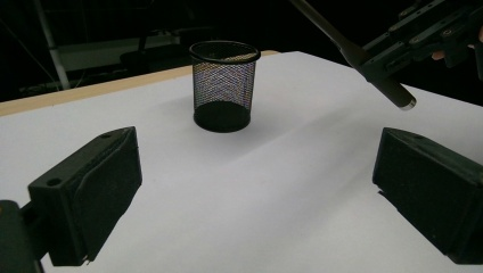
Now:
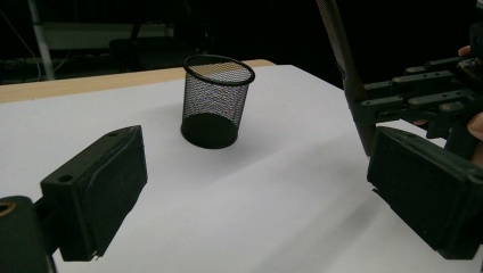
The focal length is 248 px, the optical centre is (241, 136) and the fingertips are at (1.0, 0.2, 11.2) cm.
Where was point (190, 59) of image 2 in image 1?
[195, 46]
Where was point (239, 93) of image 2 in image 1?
[247, 72]
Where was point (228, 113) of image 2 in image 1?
[238, 96]
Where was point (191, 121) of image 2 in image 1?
[203, 109]
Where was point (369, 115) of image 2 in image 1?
[379, 71]
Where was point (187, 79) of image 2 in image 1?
[194, 67]
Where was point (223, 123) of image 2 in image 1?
[235, 108]
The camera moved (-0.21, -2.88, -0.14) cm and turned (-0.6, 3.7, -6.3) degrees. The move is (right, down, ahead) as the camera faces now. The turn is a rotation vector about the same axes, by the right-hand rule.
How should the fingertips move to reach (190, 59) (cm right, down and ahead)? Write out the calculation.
Same point in image 1: (195, 46)
Lens distortion: small
With the camera's turn undone = (195, 46) rotated by (0.6, -3.7, 6.3) degrees = (189, 36)
Shift in y = 36 - 59 = -23 px
Pixels from centre = 36 - 136 = -100 px
Depth = (focal length × move down - pixels from centre × move ahead) / shift = (248 × (-2.88) - (-100) × (-0.14)) / (-23) = (-714.24 - 14) / (-23) = -728.24 / (-23) = 31.7 cm
Right of the camera = (x - centre x) × depth / focal length = (190 - 241) × 31.7 / 248 = -6.5 cm
Down from the camera = (y - centre y) × depth / focal length = (59 - 136) × 31.7 / 248 = -9.8 cm
Offset = (right, down, depth) - fingertips = (-6.5, -9.8, 31.7) - (1.0, 0.2, 11.2) = (-7.5, -10.0, 20.5) cm
Between the fingers? no
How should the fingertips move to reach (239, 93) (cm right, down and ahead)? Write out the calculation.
Same point in image 1: (247, 72)
Lens distortion: small
With the camera's turn undone = (247, 72) rotated by (0.6, -3.7, 6.3) degrees = (238, 69)
Shift in y = 69 - 93 = -24 px
Pixels from centre = 69 - 136 = -67 px
Depth = (focal length × move down - pixels from centre × move ahead) / shift = (248 × (-2.88) - (-67) × (-0.14)) / (-24) = (-714.24 - 9.38) / (-24) = -723.62 / (-24) = 30.2 cm
Right of the camera = (x - centre x) × depth / focal length = (239 - 241) × 30.2 / 248 = -0.2 cm
Down from the camera = (y - centre y) × depth / focal length = (93 - 136) × 30.2 / 248 = -5.2 cm
Offset = (right, down, depth) - fingertips = (-0.2, -5.2, 30.2) - (1.0, 0.2, 11.2) = (-1.2, -5.4, 19.0) cm
Between the fingers? no
